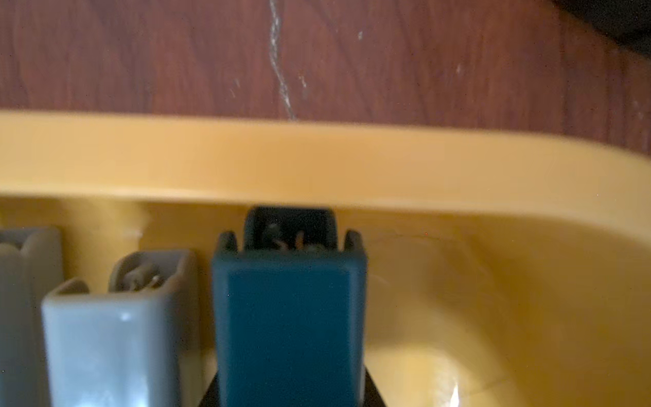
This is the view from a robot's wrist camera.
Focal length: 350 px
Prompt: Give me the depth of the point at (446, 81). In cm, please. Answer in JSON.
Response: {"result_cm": 11}

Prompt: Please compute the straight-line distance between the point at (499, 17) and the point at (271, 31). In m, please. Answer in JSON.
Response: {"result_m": 0.07}

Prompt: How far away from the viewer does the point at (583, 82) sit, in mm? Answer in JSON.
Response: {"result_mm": 113}

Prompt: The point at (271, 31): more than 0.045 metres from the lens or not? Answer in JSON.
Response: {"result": true}

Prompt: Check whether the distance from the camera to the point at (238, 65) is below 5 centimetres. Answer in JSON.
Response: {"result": false}

